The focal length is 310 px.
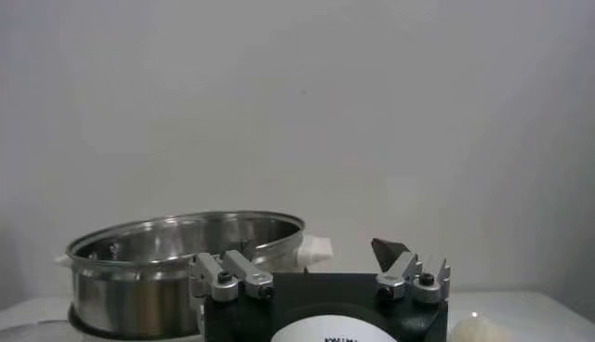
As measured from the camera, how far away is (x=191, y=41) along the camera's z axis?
22.38 inches

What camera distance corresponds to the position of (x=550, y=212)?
64.7cm

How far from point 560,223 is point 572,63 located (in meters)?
0.330

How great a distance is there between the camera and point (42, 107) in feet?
1.890

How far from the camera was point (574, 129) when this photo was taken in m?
0.619

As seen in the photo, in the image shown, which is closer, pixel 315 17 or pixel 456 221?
pixel 315 17

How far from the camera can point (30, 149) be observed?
0.588 metres

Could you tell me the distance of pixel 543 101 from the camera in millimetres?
618

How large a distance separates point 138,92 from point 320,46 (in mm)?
358

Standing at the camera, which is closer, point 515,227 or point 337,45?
point 337,45

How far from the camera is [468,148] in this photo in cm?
63.4

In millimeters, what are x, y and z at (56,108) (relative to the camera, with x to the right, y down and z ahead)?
(-469, -123, 577)

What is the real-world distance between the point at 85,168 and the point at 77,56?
0.698ft

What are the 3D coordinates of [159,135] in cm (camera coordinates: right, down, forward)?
(-27.6, -7.2, 59.2)

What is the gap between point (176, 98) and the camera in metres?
0.582

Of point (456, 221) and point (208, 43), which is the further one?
point (456, 221)

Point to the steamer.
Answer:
(178, 251)

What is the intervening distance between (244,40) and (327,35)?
0.521 ft
